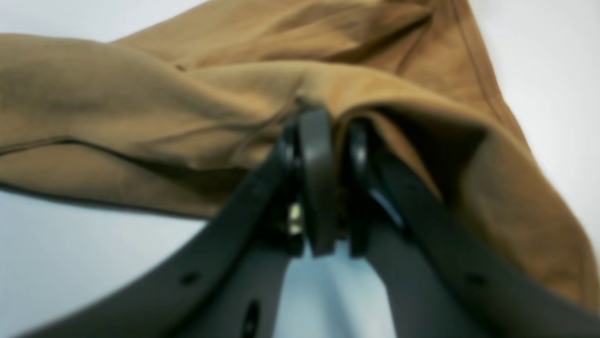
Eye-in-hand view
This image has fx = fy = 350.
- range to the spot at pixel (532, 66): 0.17 m.
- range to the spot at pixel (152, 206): 0.22 m.
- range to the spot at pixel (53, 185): 0.24 m.
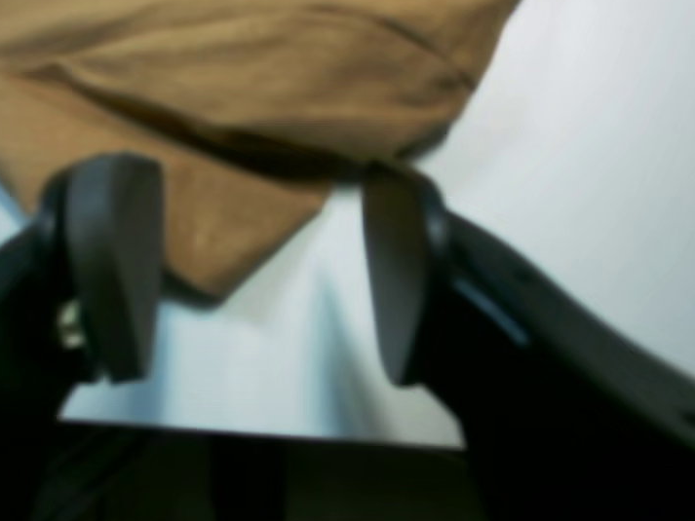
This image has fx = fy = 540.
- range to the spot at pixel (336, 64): 0.15 m.
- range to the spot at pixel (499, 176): 0.16 m.
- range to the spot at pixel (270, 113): 0.15 m.
